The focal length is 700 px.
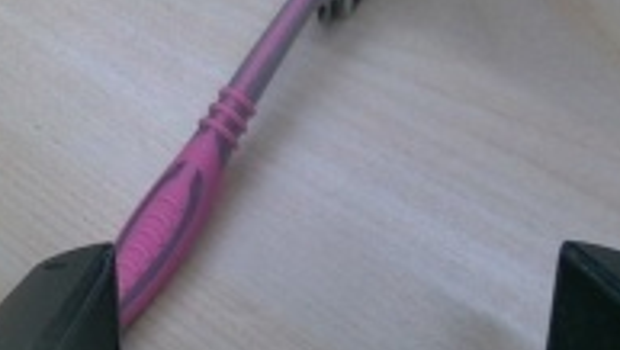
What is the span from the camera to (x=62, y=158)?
151 mm

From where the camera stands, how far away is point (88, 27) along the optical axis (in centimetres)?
16.0

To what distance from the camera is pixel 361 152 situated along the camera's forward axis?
147 mm

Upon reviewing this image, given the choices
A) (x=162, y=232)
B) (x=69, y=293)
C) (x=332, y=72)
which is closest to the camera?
(x=69, y=293)

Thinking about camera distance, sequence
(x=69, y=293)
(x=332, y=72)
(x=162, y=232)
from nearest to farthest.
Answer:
(x=69, y=293)
(x=162, y=232)
(x=332, y=72)

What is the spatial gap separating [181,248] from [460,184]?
0.188ft

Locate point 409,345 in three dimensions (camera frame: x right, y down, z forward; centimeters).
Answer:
(1.9, 3.3, 13.4)

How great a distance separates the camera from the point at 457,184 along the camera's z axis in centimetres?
14.3

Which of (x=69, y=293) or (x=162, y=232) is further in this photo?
(x=162, y=232)

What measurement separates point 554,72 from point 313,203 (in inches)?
2.23

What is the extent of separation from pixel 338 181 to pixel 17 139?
72 mm

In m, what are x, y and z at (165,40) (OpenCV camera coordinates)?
(-0.032, -0.030, 0.158)

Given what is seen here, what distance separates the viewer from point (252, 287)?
0.140 metres

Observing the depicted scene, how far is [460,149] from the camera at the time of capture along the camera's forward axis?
0.145 metres

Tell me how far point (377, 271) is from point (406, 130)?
30 mm

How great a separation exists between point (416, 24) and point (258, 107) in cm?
3.8

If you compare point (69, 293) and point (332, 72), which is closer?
point (69, 293)

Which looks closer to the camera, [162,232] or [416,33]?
[162,232]

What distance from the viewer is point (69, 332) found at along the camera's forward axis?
2.90 inches

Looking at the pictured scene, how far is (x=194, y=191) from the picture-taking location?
132mm

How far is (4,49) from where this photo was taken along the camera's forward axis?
16.0cm

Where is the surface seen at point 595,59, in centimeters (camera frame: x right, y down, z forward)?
(5.8, -2.3, 14.9)

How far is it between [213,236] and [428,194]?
4.5cm
